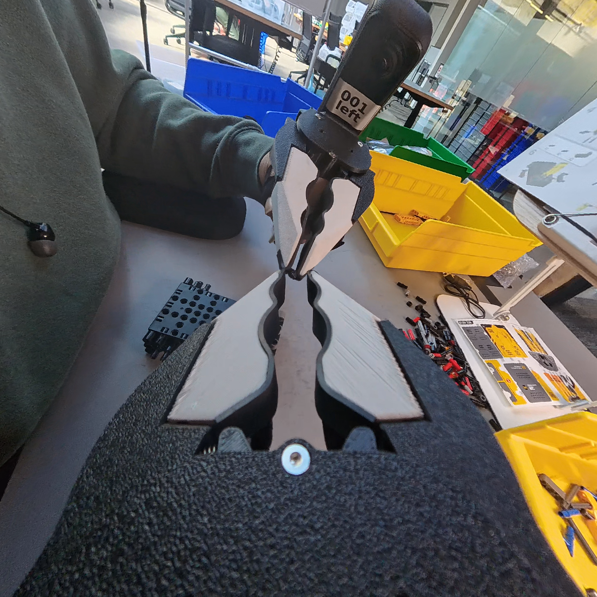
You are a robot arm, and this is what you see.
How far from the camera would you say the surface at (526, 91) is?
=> around 3700 millimeters
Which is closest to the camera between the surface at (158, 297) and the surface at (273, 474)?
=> the surface at (273, 474)
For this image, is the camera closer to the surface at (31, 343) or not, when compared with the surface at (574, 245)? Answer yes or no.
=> yes
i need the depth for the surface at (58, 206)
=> around 185 millimeters
